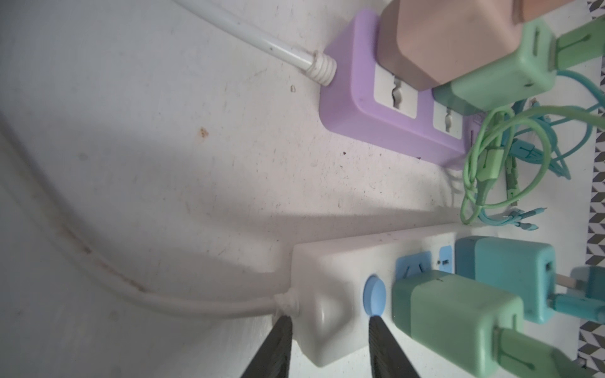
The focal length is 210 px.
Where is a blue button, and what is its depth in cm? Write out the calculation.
Position in the image: (375, 296)
Edge pixels: (362, 295), (386, 295)
Apparent size = 386 - 362 = 24 px
Physical size ~ 1.3 cm
Distance from the camera = focal length * physical size / apparent size = 210 * 1.3 / 24 = 11.4 cm
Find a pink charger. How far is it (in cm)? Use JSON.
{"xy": [435, 42], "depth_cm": 8.8}
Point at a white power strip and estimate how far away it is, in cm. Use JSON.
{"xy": [327, 272], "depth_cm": 9.7}
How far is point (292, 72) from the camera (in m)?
0.117
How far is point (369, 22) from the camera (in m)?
0.105
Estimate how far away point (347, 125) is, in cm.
12.0
